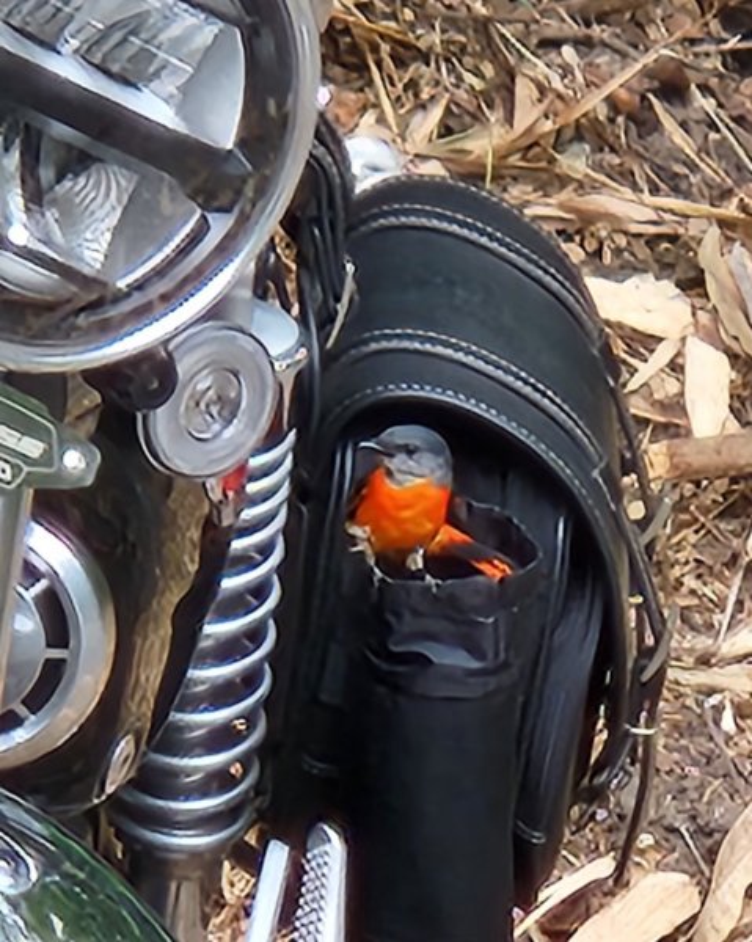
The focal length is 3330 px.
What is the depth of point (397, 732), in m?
2.13
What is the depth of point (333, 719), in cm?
219.2
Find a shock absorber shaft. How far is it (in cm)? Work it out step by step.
Position in the image: (212, 716)
Edge pixels: (165, 919), (288, 434)
Apparent size = √((288 − 165)² + (919 − 434)²) = 500 px
True size ≈ 30.6 cm
Distance = focal length × true size / apparent size = 3330 × 30.6 / 500 = 203.8 cm
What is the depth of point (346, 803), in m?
2.18
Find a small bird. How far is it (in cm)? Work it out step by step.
Position in the image: (413, 504)
Edge pixels: (372, 440), (495, 580)
Apparent size = √((495 − 372)² + (580 − 440)²) = 186 px
True size ≈ 11.7 cm
Distance = focal length × true size / apparent size = 3330 × 11.7 / 186 = 209.5 cm
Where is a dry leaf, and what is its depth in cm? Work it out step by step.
Position in the image: (644, 305)
Edge pixels: (587, 286), (691, 319)
Apparent size = √((691 − 587)² + (319 − 286)²) = 109 px
True size ≈ 10.3 cm
Distance = focal length × true size / apparent size = 3330 × 10.3 / 109 = 314.7 cm
